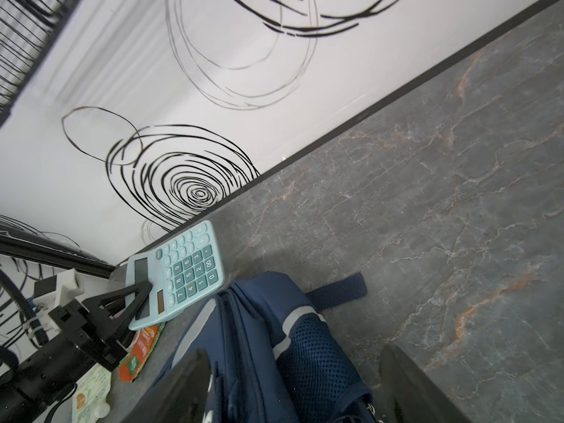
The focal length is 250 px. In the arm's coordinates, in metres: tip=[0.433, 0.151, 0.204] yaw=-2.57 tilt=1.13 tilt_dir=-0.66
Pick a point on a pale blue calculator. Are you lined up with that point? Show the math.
Pale blue calculator: at (182, 266)
Going straight down, the gripper lands at: (408, 369)
Gap right in the picture ≈ -0.286 m
Gap up in the picture ≈ 0.135 m
Picture right, in the arm's axes = (cos(yaw), sin(yaw)) = (cos(-2.57), sin(-2.57)) = (-0.841, -0.541)
Picture up, in the arm's axes = (-sin(yaw), cos(yaw)) = (0.541, -0.841)
Move = gap right × picture right + gap up × picture up = -0.286 × (-0.841, -0.541) + 0.135 × (0.541, -0.841) = (0.314, 0.041) m
New position = tip + move = (0.433, 0.151) + (0.314, 0.041) = (0.747, 0.192) m
Distance to move = √(0.314² + 0.041²) = 0.317 m
Lined up (within 0.02 m)? 0.317 ≥ 0.02, so no
